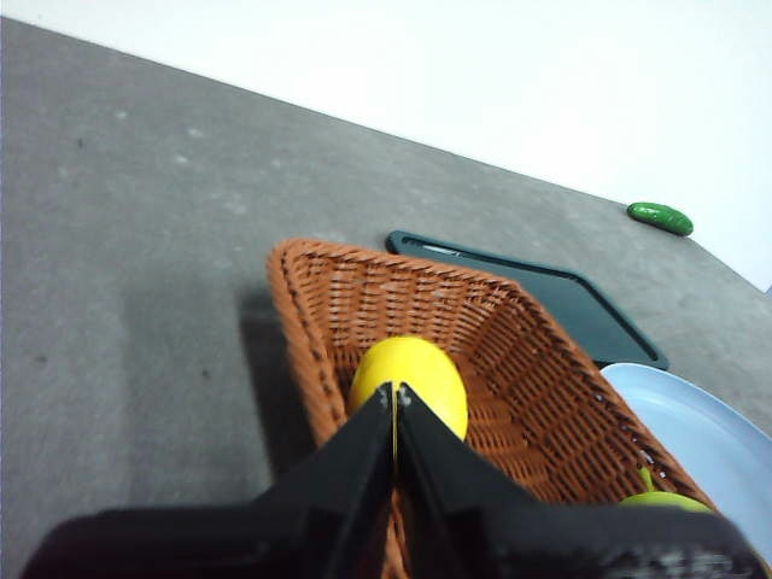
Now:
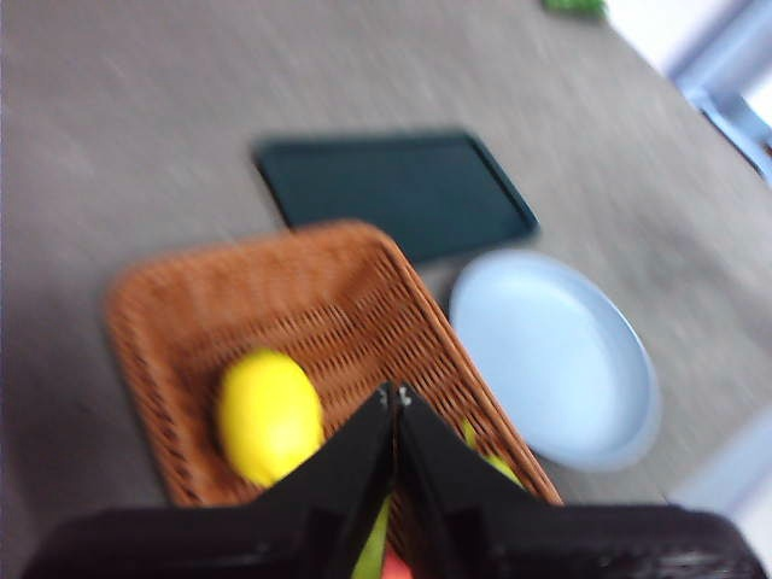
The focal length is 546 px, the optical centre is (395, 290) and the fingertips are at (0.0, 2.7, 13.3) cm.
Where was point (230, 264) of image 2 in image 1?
[380, 263]
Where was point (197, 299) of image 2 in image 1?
[344, 288]
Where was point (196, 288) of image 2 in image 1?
[345, 276]
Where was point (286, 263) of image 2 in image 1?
[426, 286]
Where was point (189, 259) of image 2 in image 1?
[347, 243]
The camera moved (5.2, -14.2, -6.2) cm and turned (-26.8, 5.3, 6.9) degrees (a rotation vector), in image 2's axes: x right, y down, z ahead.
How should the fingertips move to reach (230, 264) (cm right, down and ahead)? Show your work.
In image 1: (380, 263)
Lens distortion: small
Without the rotation = (380, 263) rotated by (26.8, -5.3, -6.9) degrees = (301, -16)
Shift in y = -16 - 264 = -280 px
Pixels from centre = -16 - 290 = -306 px
Depth = (focal length × move down - pixels from centre × move ahead) / shift = (546 × (-14.2) - (-306) × (-6.2)) / (-280) = (-7753.2 - 1897.2) / (-280) = -9650.4 / (-280) = 34.5 cm
Right of the camera = (x - centre x) × depth / focal length = (230 - 395) × 34.5 / 546 = -10.4 cm
Down from the camera = (y - centre y) × depth / focal length = (264 - 290) × 34.5 / 546 = -1.6 cm
From the fingertips = (right, down, depth) - fingertips = (-10.4, -1.6, 34.5) - (0.0, 2.7, 13.3) = (-10.4, -4.3, 21.2) cm
Would the fingertips close on that exact spot? no
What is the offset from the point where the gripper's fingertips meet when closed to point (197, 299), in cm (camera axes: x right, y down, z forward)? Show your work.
In image 1: (344, 288)
Lens distortion: small
Without the rotation = (344, 288) rotated by (26.8, -5.3, -6.9) degrees = (265, 21)
Shift in y = 21 - 299 = -278 px
Pixels from centre = 21 - 290 = -269 px
Depth = (focal length × move down - pixels from centre × move ahead) / shift = (546 × (-14.2) - (-269) × (-6.2)) / (-278) = (-7753.2 - 1667.8) / (-278) = -9421 / (-278) = 33.9 cm
Right of the camera = (x - centre x) × depth / focal length = (197 - 395) × 33.9 / 546 = -12.3 cm
Down from the camera = (y - centre y) × depth / focal length = (299 - 290) × 33.9 / 546 = 0.6 cm
From the fingertips = (right, down, depth) - fingertips = (-12.3, 0.6, 33.9) - (0.0, 2.7, 13.3) = (-12.3, -2.1, 20.6) cm
Would the fingertips close on that exact spot? no
